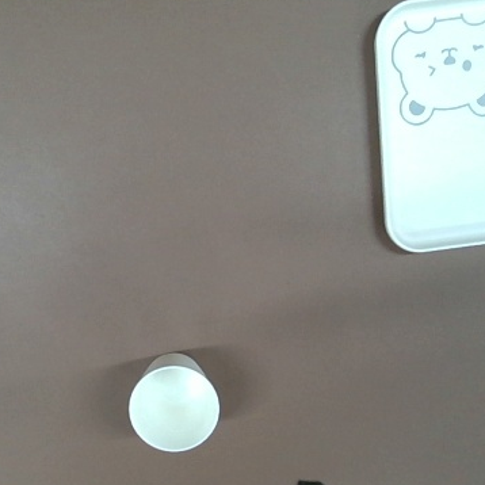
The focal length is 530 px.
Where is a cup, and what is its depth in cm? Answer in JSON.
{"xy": [174, 398], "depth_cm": 44.9}
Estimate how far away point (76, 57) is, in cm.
47.4
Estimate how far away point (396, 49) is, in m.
0.468
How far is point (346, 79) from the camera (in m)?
0.476
